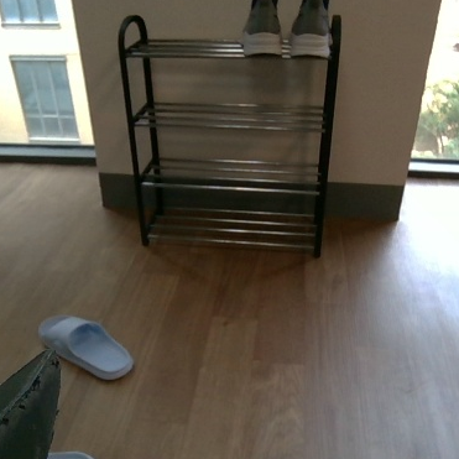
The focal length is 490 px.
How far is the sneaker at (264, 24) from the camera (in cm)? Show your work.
Physical size ≈ 7.4 cm
Edges: (246, 24), (278, 24)
Size in pixels = 278 - 246 = 32 px
Depth = focal length × physical size / size in pixels = 490 × 7.4 / 32 = 113.3 cm
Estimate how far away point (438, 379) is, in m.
0.904
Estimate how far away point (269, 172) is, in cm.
142.7
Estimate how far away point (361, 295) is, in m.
1.127
